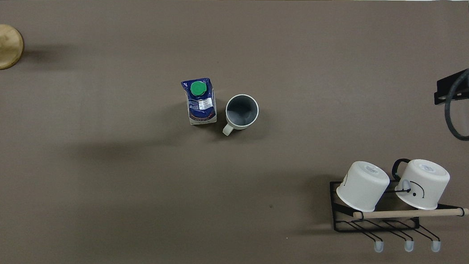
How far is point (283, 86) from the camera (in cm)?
87.2
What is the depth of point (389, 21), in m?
0.888
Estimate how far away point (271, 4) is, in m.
0.892
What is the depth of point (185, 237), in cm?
82.1
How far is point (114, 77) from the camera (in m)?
0.878
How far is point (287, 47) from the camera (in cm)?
88.4
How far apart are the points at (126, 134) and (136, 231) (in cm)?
26.5
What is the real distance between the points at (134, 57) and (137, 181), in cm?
35.1
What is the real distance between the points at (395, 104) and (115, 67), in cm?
80.0
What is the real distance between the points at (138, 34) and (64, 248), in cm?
61.8
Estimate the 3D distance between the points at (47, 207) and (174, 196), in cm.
34.3
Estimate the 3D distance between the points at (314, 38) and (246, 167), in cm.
42.2
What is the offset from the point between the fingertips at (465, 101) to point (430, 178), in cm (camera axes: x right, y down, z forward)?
6.9, 15.5, 18.0
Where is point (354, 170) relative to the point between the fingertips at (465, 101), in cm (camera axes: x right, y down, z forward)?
-8.7, 14.3, 20.6
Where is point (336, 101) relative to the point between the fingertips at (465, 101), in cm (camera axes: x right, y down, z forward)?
-6.4, -3.0, 36.6
